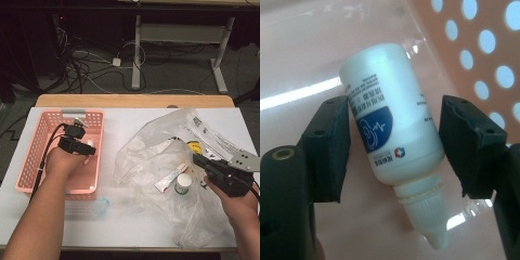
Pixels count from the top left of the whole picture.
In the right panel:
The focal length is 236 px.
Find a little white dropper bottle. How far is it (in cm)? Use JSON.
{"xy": [391, 135], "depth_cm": 8.6}
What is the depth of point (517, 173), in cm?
6.2
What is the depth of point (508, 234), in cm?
6.5
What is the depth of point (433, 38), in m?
0.12
